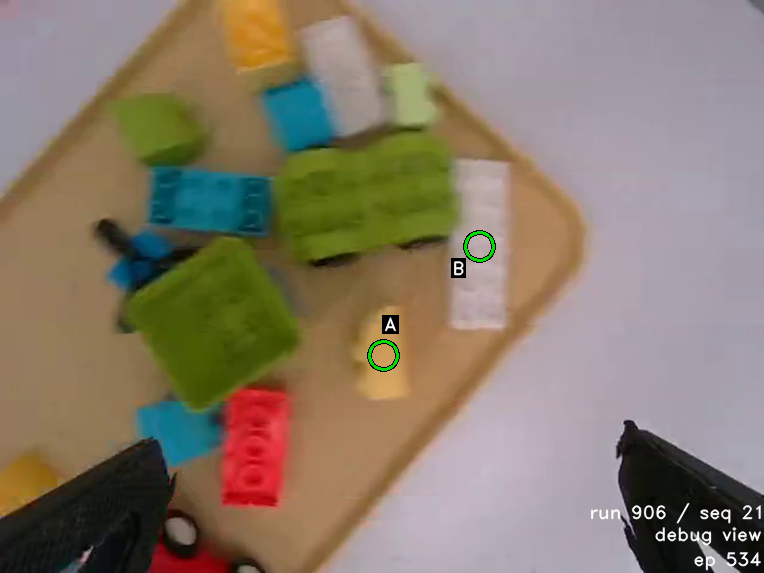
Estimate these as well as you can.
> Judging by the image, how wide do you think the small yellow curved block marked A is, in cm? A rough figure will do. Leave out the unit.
3
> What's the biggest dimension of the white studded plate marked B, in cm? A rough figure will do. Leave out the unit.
10
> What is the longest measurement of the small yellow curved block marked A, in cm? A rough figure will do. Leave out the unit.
5
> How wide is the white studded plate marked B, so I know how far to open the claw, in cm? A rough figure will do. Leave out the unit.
3
